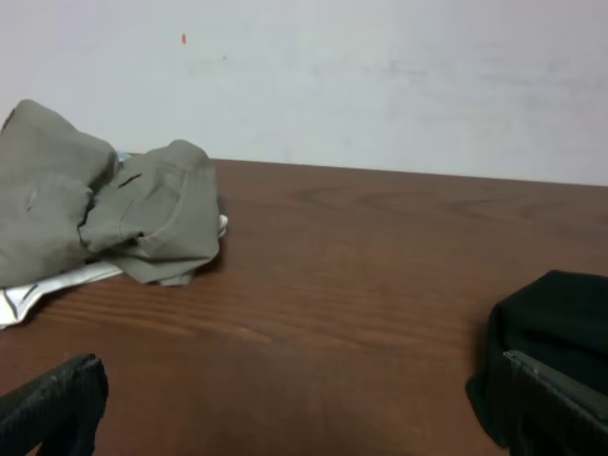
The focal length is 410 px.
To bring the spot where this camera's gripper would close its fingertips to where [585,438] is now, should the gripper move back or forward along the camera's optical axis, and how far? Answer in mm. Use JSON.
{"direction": "back", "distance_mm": 29}

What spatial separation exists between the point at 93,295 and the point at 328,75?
0.396m

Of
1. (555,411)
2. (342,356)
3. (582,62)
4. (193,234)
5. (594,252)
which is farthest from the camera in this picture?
(582,62)

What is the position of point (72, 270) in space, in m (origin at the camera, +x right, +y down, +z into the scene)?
(-0.200, 0.037, 0.353)

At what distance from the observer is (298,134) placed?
0.599 m

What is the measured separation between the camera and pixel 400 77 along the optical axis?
21.59 inches

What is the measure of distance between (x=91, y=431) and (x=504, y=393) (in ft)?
0.299

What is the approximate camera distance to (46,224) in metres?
0.307

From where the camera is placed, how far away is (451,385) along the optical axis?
290mm

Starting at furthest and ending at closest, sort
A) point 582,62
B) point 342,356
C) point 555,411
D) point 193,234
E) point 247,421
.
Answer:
point 582,62
point 193,234
point 342,356
point 247,421
point 555,411

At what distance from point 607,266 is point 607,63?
0.278m

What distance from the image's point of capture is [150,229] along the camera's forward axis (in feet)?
1.086

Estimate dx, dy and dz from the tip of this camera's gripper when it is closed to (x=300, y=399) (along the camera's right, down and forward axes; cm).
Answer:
(-0.1, 8.1, 17.9)

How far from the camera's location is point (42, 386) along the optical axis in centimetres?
7.3

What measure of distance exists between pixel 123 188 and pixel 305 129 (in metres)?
0.306

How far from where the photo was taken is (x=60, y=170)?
1.142ft

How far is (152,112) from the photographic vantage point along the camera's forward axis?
23.40 inches

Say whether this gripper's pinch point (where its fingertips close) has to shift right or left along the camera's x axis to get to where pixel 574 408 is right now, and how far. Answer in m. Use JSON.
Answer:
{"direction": "right", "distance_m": 0.047}

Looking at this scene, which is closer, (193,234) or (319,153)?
(193,234)

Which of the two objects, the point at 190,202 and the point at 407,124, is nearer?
the point at 190,202

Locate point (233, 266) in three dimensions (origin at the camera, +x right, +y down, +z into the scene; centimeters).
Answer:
(-6.8, 3.7, 39.6)

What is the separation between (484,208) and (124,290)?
0.431 meters

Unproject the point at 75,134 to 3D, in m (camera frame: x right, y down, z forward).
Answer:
(-0.224, -0.091, 0.399)

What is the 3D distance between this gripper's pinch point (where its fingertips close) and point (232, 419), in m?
0.191

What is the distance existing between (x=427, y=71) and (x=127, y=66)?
408mm

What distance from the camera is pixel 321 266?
1.322ft

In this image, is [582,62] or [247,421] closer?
[247,421]
